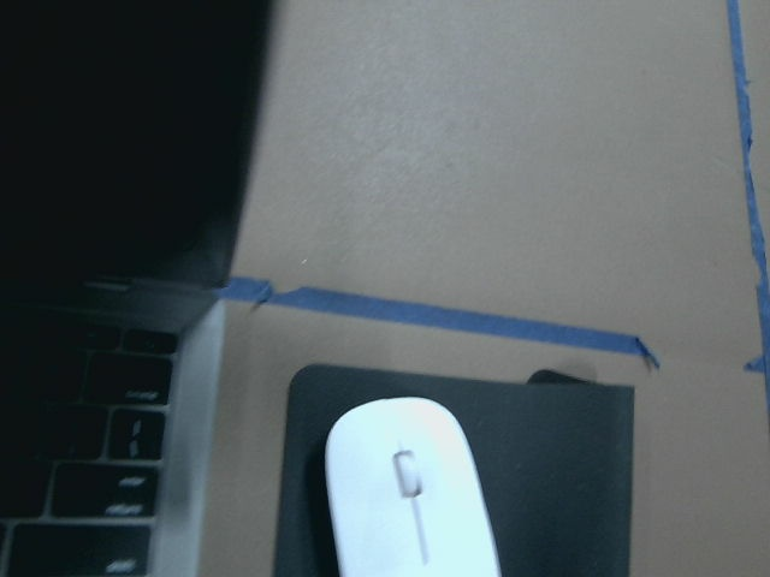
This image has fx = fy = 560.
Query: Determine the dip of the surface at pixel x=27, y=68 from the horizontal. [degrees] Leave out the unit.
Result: 86
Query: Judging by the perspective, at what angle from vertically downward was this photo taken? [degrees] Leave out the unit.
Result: 23
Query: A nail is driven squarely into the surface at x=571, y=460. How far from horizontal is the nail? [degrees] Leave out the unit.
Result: 73
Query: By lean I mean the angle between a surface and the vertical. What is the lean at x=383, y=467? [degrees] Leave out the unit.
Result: 84
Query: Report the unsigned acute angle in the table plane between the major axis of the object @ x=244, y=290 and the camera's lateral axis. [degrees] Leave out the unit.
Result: 5
